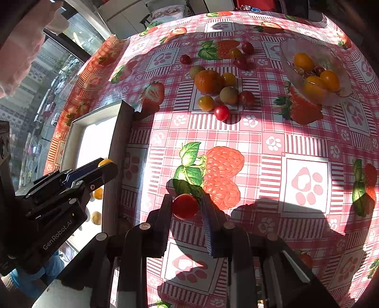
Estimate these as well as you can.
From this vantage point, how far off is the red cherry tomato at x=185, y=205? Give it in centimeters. about 11.2 cm
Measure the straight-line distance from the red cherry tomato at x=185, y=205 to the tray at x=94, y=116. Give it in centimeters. about 28.6 cm
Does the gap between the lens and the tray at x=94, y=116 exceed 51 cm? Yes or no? no
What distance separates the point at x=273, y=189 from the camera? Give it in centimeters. about 14.0 cm
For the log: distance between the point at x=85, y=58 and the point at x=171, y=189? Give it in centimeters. about 181.0 cm
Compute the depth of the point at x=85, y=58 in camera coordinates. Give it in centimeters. about 101.0 cm
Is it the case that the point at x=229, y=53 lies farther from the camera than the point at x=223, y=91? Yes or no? yes
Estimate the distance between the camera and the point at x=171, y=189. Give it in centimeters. about 18.4 cm
